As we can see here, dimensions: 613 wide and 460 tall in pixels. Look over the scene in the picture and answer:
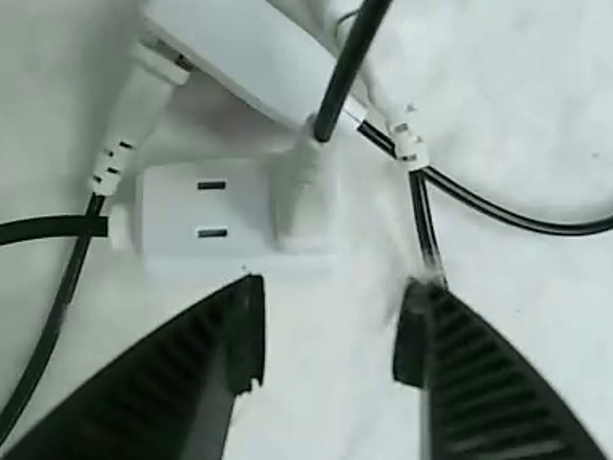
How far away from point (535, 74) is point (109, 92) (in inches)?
4.26

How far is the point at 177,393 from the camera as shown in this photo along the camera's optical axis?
103 millimetres

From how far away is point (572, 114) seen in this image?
7.34 inches

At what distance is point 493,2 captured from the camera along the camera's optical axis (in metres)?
0.18

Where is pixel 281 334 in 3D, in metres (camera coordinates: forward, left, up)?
(0.191, 0.007, -0.027)

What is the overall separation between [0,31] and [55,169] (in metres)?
0.04

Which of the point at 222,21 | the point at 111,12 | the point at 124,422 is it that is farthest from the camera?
the point at 111,12

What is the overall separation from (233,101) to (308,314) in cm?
5.9

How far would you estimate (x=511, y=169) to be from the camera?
188 millimetres

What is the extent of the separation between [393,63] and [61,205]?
0.09 m

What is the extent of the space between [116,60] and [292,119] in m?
0.05

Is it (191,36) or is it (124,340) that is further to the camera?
(124,340)

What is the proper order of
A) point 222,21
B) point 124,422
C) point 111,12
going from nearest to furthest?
point 124,422 < point 222,21 < point 111,12

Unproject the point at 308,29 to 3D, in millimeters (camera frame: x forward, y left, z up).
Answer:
(180, -1, 50)

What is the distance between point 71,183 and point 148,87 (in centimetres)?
4.0

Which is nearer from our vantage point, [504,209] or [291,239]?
[291,239]

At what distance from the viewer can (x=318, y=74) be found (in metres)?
0.16

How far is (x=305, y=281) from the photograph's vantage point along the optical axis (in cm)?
18.9

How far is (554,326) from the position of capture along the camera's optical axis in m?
0.19

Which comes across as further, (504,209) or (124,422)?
(504,209)

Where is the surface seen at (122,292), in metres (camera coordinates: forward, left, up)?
(0.187, 0.047, -0.016)

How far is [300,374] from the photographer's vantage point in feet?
0.63

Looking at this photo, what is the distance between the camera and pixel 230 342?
0.12m
